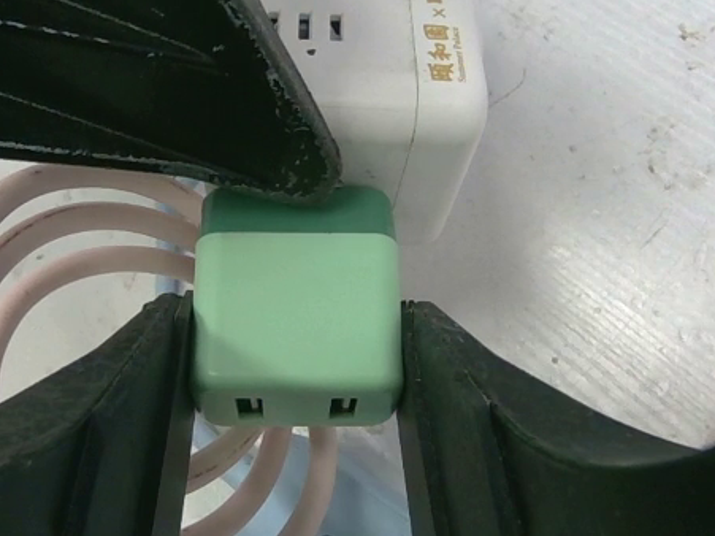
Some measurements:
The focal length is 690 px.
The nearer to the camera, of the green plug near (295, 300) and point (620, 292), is the green plug near (295, 300).
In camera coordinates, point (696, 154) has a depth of eight inches.
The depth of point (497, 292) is nine inches.
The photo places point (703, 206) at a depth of eight inches.
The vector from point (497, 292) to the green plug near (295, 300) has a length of four inches.
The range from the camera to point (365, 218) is six inches.
